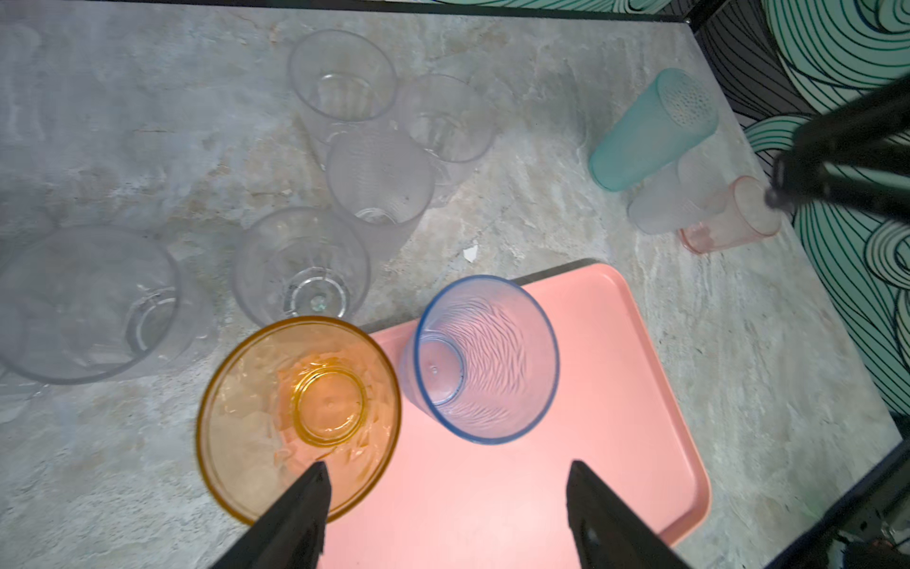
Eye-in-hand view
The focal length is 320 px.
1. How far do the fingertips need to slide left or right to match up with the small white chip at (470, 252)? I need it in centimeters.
2.4 centimeters right, approximately.
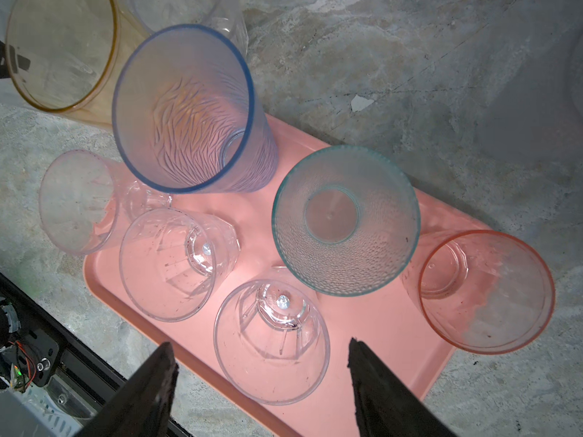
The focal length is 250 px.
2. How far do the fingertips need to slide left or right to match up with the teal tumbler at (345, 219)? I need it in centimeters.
4.9 centimeters right, approximately.
